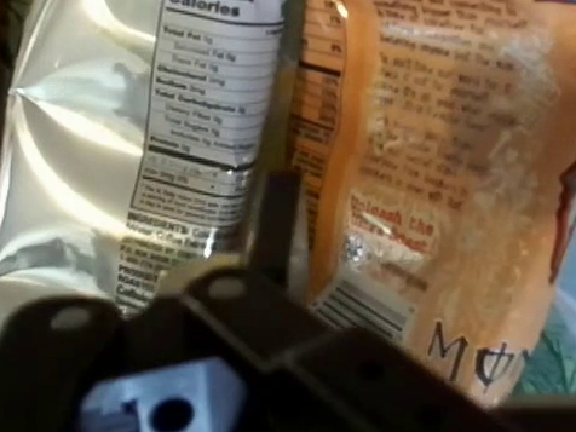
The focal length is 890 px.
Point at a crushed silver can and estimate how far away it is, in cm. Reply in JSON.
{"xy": [136, 62], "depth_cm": 21.3}
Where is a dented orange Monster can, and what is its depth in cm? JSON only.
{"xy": [464, 49], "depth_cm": 19.8}
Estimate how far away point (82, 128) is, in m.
0.221
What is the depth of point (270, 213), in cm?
13.8
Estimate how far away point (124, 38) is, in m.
0.212
